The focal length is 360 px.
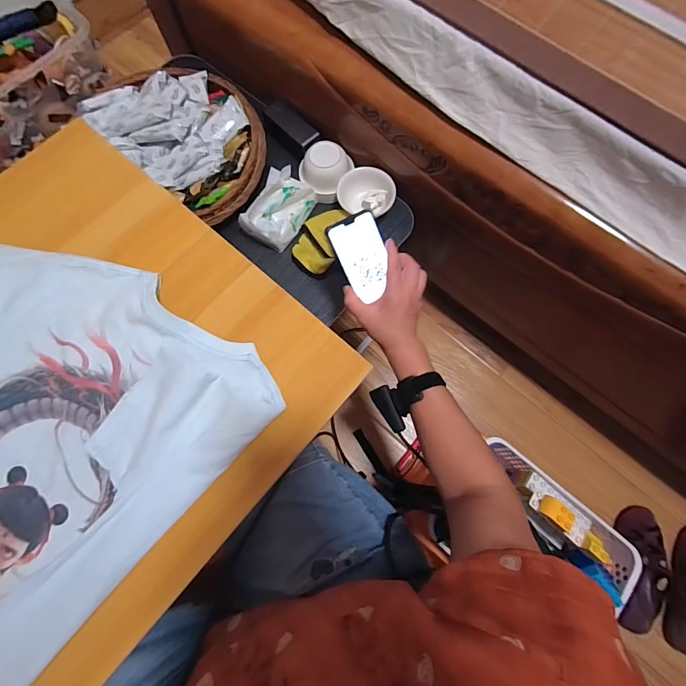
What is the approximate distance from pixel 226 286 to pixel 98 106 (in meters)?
0.56

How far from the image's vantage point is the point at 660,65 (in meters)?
0.42

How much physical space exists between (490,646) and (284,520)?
0.910ft

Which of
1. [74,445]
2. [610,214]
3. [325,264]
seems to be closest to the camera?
[74,445]

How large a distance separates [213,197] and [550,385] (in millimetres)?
890

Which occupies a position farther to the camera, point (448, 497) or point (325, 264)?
point (325, 264)

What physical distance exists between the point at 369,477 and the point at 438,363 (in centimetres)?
33.5

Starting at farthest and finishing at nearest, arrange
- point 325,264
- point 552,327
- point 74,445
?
point 552,327, point 325,264, point 74,445

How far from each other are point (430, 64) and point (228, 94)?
42.2cm

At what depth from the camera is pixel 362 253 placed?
1.740ft

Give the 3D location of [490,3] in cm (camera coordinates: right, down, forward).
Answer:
(19.9, -45.9, 46.1)

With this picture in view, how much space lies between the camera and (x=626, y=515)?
86.1 centimetres

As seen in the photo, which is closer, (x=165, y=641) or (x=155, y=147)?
(x=165, y=641)

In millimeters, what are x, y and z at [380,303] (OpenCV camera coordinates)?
(53, -58, 508)

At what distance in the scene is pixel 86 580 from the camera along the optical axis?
39.4 centimetres

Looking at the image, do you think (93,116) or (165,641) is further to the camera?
(93,116)

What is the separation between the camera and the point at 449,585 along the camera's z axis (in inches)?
11.73

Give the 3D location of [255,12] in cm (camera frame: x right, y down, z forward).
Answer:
(-15.6, -59.7, 62.9)

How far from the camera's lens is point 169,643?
0.47 m

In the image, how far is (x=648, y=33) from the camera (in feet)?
1.41

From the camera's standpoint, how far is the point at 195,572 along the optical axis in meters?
0.41

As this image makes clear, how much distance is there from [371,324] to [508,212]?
0.29 m

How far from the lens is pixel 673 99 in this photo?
0.42 metres
